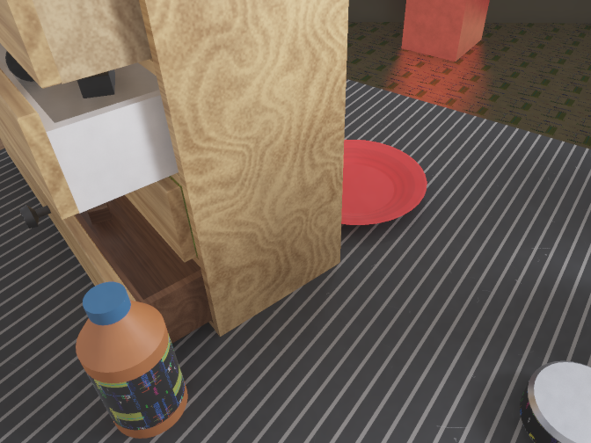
Q1. Determine whether the block at 99,214 is positioned farther from the camera than the bottle at 131,362. Write 1 for yes and 0 for no.
A1. 1

Q2. Let me know the depth of the can at 576,406. Answer in inches.
A2. 15.7 inches

Q3. If I'm looking through this camera, how far away is point 250,227? Answer in inches.
A3. 17.9 inches

